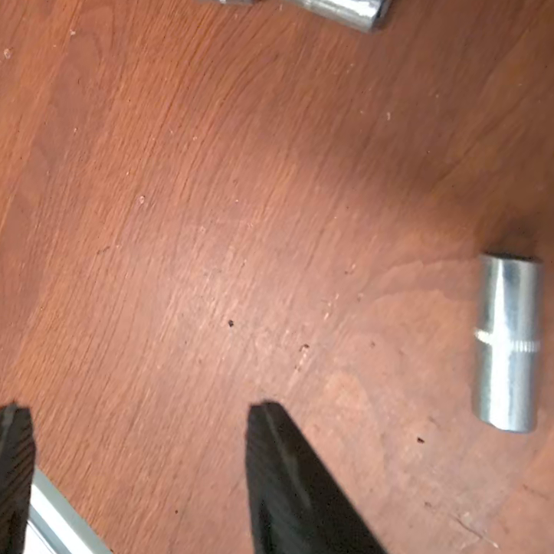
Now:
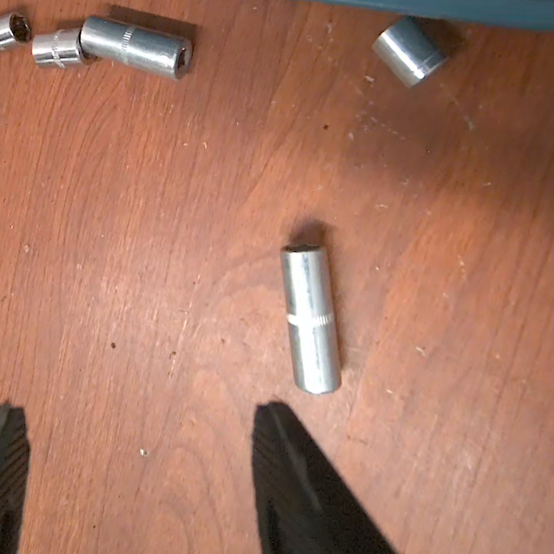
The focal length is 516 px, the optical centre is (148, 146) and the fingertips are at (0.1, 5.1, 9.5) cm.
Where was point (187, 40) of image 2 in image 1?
out of view
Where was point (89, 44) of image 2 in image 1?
out of view
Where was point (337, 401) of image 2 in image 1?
[518, 442]
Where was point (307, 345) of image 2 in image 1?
[500, 371]
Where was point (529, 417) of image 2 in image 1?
out of view
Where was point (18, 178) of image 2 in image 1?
[142, 121]
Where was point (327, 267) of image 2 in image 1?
[539, 284]
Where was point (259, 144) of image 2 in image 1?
[463, 125]
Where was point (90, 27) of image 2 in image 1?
out of view
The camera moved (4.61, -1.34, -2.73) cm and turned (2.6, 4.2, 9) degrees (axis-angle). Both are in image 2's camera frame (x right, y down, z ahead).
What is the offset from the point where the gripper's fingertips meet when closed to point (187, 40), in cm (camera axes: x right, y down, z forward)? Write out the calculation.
In image 1: out of view, so can't triangulate
Estimated depth ≈ 21.0 cm
Right of the camera ≈ 1.6 cm
Down from the camera ≈ -4.0 cm
Offset = (right, down, depth) - fingertips = (1.6, -4.0, 21.0) - (0.1, 5.1, 9.5) = (1.5, -9.1, 11.5) cm
Between the fingers? no
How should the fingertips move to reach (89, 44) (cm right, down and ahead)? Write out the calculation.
In image 1: out of view, so can't triangulate
Estimated depth ≈ 22.5 cm
Right of the camera ≈ -2.6 cm
Down from the camera ≈ -4.1 cm
Offset = (right, down, depth) - fingertips = (-2.6, -4.1, 22.5) - (0.1, 5.1, 9.5) = (-2.7, -9.2, 13.0) cm
Between the fingers? no
